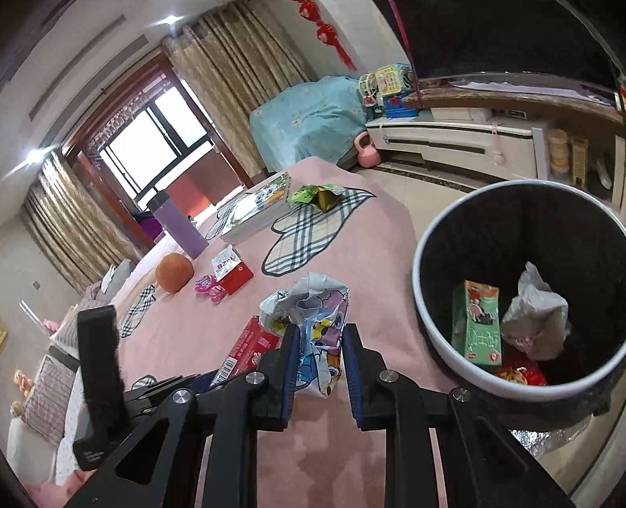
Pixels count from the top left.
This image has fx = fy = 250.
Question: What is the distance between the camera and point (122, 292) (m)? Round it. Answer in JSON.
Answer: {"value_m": 1.6}

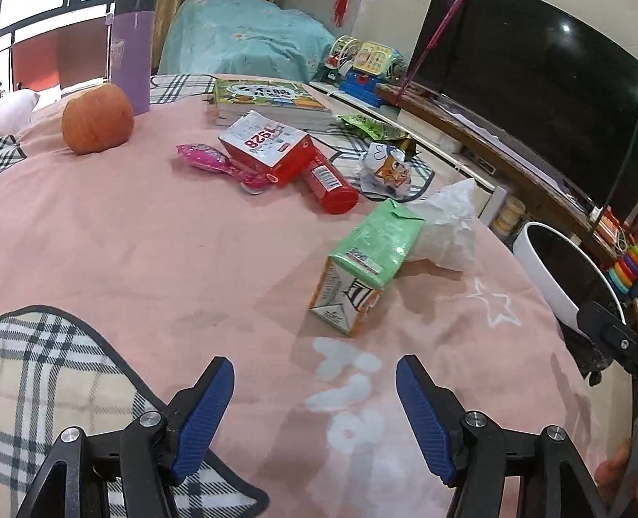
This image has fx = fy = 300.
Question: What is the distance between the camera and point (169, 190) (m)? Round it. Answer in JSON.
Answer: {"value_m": 0.2}

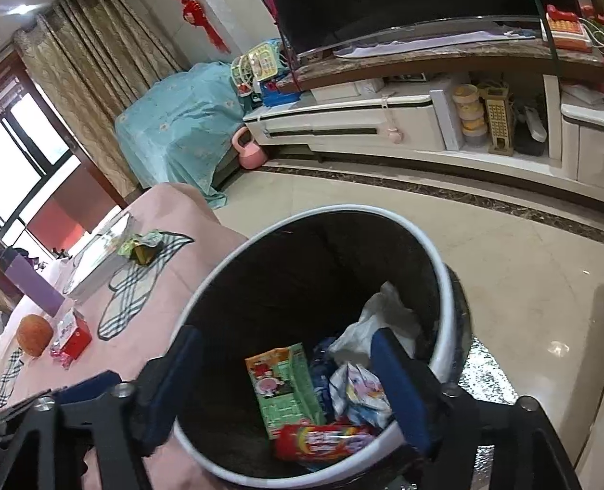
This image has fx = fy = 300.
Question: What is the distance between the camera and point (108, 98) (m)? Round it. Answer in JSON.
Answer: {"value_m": 1.8}

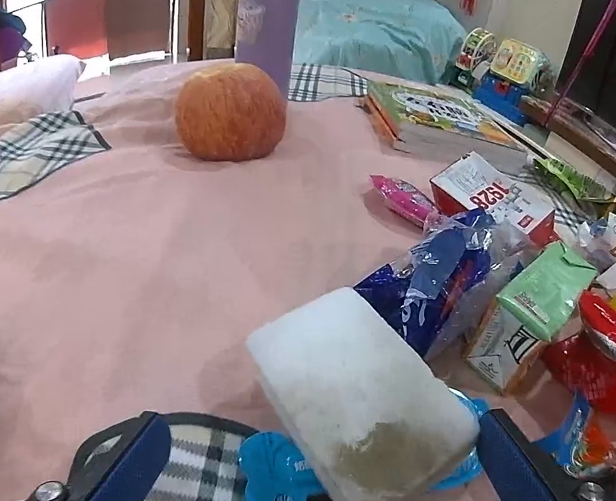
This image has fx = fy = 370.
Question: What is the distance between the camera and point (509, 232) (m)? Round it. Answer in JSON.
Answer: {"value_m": 0.2}

